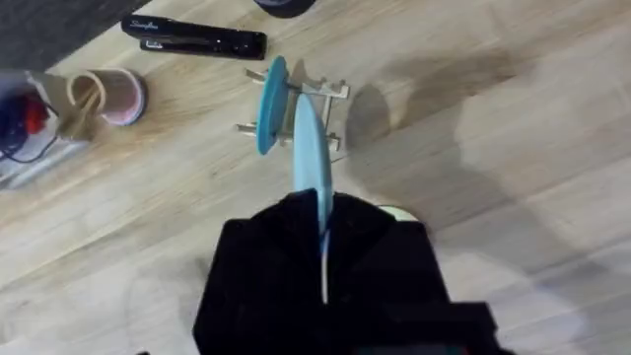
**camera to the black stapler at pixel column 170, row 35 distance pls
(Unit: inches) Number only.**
17.7

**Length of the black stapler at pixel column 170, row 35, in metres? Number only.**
0.181

